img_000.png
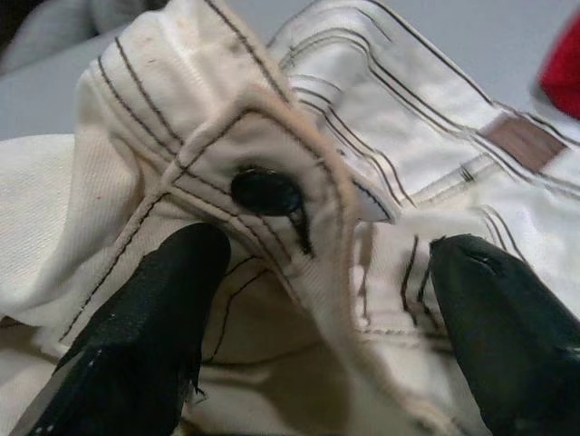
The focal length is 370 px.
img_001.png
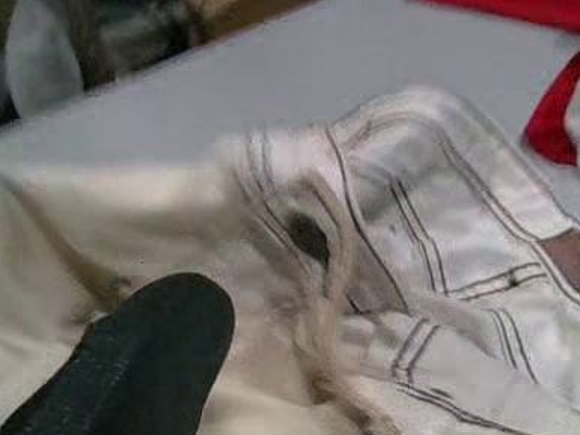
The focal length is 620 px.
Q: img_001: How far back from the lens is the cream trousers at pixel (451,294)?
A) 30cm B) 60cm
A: A
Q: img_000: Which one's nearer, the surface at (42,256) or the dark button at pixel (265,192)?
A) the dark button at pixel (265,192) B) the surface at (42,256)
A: A
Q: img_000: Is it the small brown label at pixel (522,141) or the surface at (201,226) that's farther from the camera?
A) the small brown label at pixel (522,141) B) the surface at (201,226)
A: A
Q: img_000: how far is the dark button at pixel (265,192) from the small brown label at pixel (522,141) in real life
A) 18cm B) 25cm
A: A
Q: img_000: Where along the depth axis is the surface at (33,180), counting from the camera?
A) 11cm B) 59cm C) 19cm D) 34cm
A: A
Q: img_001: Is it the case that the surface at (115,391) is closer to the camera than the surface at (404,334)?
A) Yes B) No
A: A
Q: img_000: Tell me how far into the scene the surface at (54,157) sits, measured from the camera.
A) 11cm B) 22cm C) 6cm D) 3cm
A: A
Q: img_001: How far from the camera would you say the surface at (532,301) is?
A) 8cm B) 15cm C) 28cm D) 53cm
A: C
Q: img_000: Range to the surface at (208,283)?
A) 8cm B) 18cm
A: A
